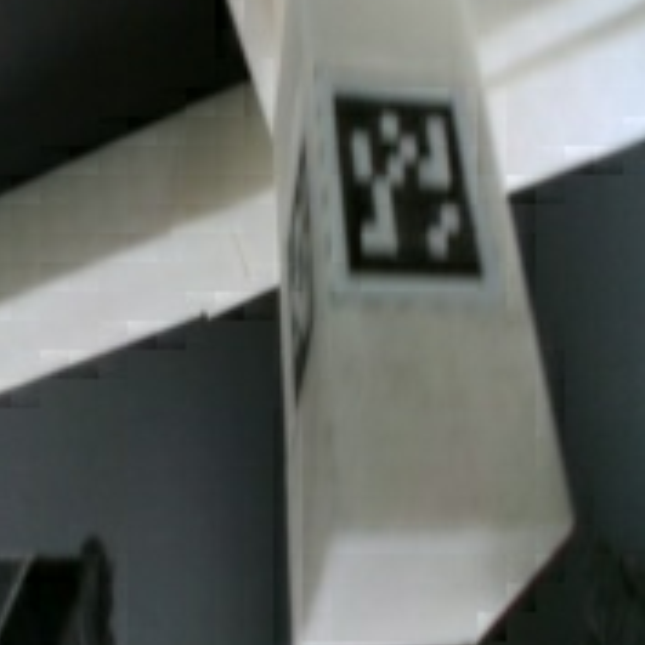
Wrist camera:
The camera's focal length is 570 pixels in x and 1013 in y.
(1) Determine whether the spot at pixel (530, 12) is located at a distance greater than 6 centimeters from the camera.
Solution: Yes.
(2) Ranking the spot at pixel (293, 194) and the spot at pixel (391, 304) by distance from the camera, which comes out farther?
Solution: The spot at pixel (293, 194).
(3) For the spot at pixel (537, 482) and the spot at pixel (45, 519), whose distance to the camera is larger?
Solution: The spot at pixel (45, 519).
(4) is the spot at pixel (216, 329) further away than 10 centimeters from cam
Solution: Yes.
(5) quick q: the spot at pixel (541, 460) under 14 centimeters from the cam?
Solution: Yes.
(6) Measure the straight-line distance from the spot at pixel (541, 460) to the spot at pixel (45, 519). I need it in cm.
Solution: Roughly 26.0 centimeters.
